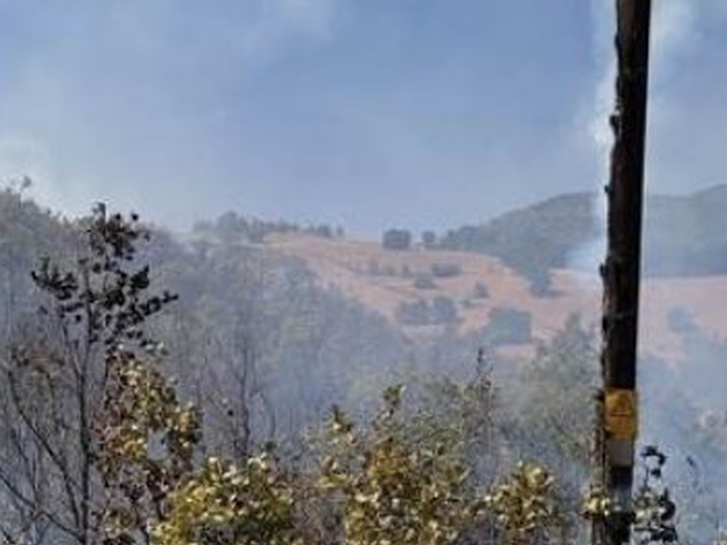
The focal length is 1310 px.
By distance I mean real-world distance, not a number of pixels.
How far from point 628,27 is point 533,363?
43.6 m

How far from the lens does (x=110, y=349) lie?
7311 millimetres

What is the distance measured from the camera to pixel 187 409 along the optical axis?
204 inches

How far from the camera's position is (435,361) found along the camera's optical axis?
7821cm

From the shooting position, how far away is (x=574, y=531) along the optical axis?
5317 mm

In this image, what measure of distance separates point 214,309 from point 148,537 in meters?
70.5

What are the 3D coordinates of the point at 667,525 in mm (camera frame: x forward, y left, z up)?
(5136, -1165, -973)

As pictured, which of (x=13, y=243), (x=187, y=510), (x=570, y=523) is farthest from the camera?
(x=13, y=243)

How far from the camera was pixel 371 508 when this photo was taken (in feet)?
13.1

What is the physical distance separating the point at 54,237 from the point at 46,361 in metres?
63.0

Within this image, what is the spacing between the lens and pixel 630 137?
562cm

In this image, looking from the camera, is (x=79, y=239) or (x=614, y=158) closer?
(x=614, y=158)

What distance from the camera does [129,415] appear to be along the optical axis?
537cm

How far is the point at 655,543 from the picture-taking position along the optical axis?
5.35 m

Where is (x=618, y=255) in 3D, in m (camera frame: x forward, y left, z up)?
(5.55, -1.05, 0.07)

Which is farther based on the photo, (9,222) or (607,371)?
(9,222)

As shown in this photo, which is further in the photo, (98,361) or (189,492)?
(98,361)

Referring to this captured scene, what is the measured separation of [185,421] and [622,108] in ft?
7.38

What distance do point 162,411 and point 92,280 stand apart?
12.0 ft

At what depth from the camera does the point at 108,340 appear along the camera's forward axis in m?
7.67

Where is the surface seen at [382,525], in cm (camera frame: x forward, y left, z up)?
(393, -5, -76)

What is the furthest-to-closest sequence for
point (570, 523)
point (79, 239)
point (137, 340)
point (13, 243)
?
point (13, 243)
point (79, 239)
point (137, 340)
point (570, 523)

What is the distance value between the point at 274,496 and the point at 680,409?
61.0 meters
